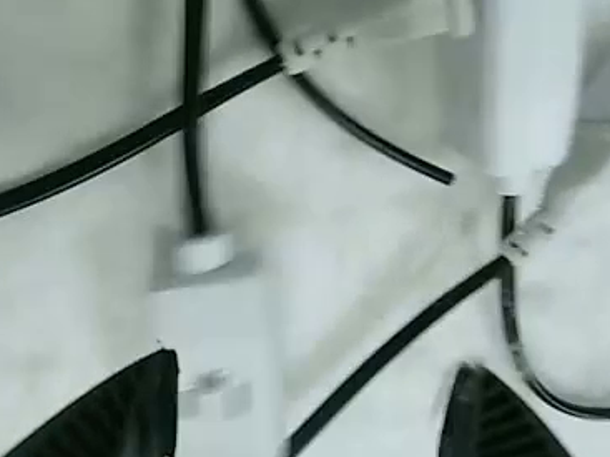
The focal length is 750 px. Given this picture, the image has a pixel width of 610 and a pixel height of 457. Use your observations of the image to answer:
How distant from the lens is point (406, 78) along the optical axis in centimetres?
18.3

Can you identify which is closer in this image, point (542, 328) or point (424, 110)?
point (424, 110)

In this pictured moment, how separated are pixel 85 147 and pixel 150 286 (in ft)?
0.119

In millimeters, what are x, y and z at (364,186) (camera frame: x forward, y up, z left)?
(187, 10, -15)

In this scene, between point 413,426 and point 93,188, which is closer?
point 93,188

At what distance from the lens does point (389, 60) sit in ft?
0.595

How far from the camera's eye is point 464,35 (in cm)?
16.5

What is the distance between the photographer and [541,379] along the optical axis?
212 mm

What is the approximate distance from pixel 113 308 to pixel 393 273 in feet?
0.233

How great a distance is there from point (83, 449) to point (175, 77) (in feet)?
0.309

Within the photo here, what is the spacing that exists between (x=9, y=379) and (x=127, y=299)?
0.113 ft

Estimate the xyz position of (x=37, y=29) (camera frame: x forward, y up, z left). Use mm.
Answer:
(161, 43, 57)

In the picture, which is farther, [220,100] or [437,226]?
[437,226]

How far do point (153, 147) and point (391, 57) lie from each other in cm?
5.9

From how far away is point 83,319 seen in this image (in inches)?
6.93

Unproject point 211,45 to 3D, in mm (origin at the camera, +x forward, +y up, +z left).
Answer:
(171, 41, 21)

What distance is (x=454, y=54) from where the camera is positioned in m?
0.175

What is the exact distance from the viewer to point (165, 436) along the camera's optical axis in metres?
0.122

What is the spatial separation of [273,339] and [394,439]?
0.047 metres

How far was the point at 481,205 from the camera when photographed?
196 millimetres

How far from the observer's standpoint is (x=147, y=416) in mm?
115
